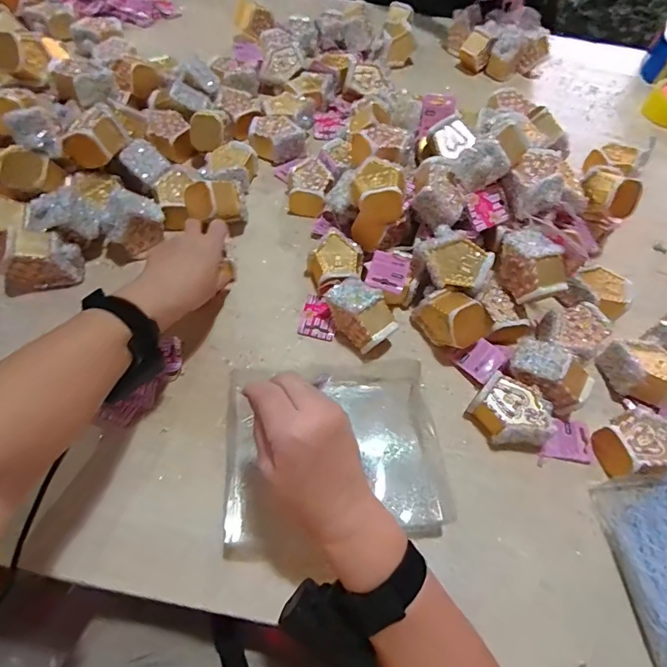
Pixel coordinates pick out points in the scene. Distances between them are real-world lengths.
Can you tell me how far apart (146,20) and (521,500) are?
1.042m

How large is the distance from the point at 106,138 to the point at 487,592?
67.8cm

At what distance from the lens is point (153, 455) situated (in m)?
0.445

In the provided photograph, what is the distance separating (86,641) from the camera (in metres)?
0.505

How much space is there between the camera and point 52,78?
606 millimetres

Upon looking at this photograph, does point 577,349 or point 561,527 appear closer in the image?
point 561,527

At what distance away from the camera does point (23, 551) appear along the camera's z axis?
1.309ft

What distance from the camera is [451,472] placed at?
0.465 meters

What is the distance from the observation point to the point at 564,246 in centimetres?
49.2

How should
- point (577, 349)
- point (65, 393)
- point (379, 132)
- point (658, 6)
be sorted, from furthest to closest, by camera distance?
point (658, 6)
point (379, 132)
point (577, 349)
point (65, 393)

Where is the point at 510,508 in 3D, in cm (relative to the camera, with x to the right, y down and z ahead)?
(18.4, 18.1, 45.9)

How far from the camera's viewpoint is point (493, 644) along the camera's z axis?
396 millimetres

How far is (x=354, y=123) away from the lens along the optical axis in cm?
65.6

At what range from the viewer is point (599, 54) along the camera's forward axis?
966 mm

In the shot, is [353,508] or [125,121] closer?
[353,508]

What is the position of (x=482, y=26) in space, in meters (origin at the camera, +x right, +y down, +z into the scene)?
(0.286, -0.592, 0.826)

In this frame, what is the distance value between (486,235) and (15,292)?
59.2cm

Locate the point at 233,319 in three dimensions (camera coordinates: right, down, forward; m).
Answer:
(-0.122, -0.017, 0.531)

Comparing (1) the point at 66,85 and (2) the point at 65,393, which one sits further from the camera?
(1) the point at 66,85

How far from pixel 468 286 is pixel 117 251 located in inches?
18.04

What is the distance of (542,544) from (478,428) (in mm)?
126

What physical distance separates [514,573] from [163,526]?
34.3 cm

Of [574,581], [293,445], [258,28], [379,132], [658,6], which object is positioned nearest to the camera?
[293,445]
